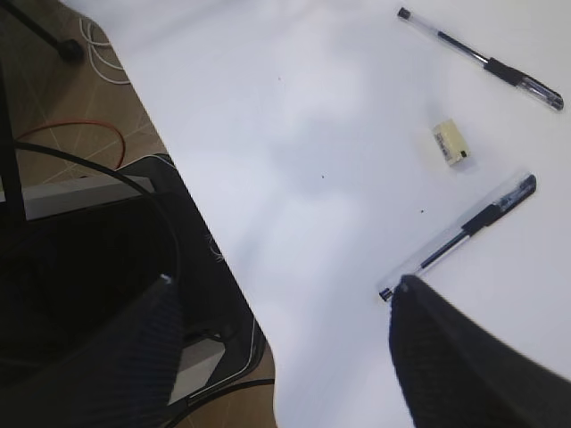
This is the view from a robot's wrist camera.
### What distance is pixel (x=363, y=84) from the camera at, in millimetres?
About 365 mm

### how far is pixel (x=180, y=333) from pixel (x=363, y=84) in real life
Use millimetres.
About 295 mm

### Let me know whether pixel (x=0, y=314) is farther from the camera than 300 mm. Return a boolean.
True

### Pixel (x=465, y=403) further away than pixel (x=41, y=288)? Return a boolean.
False

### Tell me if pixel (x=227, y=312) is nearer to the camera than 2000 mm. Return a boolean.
True

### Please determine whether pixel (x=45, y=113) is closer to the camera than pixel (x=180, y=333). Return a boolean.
False

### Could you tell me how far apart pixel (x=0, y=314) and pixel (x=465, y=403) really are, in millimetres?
About 463 mm

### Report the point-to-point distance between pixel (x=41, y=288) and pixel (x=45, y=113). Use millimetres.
About 874 mm

